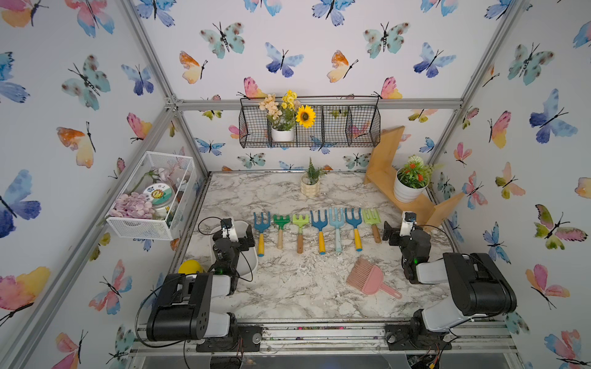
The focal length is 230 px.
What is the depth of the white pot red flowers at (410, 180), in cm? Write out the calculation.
Edge pixels: (397, 199), (423, 161)
Actual size ~ 18.3 cm
Apparent size = sqrt((423 - 397)**2 + (199 - 161)**2) = 46 px
Depth = focal length * actual size / apparent size = 230 * 18.3 / 46 = 91.5 cm
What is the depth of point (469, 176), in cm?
94.3
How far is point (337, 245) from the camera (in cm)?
95.5
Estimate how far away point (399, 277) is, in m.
0.883
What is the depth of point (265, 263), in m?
0.921
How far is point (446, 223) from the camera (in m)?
1.094
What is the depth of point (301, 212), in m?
1.076
